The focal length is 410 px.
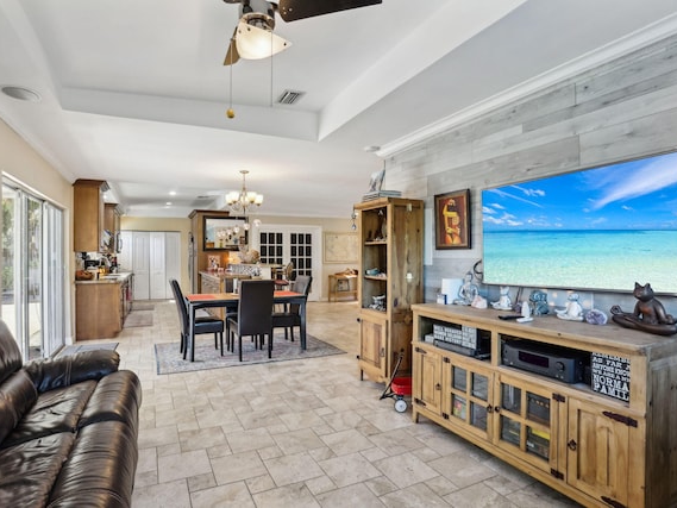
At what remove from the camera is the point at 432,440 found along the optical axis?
2.86m

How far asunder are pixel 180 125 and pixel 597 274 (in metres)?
3.42

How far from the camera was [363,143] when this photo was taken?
4.25 meters

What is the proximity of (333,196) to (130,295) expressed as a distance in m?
5.30

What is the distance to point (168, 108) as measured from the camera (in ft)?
11.8

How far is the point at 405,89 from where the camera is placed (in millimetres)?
2897

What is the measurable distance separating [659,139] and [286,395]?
128 inches

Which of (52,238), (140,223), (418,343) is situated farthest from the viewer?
(140,223)

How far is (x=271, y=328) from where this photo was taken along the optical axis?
5.08 m

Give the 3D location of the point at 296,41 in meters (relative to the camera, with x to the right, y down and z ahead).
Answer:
(-0.28, -1.42, 2.73)

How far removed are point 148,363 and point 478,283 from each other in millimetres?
3810

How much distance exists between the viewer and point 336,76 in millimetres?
3297

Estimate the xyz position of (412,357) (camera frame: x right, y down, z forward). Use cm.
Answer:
(62, 87, 350)

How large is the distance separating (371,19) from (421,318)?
2106 millimetres

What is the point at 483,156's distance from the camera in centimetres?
322

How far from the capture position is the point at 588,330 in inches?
81.6

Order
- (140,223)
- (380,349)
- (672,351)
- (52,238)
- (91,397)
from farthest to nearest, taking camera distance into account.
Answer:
(140,223) > (52,238) > (380,349) > (91,397) > (672,351)

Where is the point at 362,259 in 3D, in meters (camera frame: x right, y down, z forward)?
(0.23, 0.06, 4.10)

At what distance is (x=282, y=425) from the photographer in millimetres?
3096

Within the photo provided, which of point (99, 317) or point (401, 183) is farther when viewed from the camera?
point (99, 317)

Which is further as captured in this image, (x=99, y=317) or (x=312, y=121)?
(x=99, y=317)

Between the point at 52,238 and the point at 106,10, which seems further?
the point at 52,238

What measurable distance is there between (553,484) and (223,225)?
29.4 feet
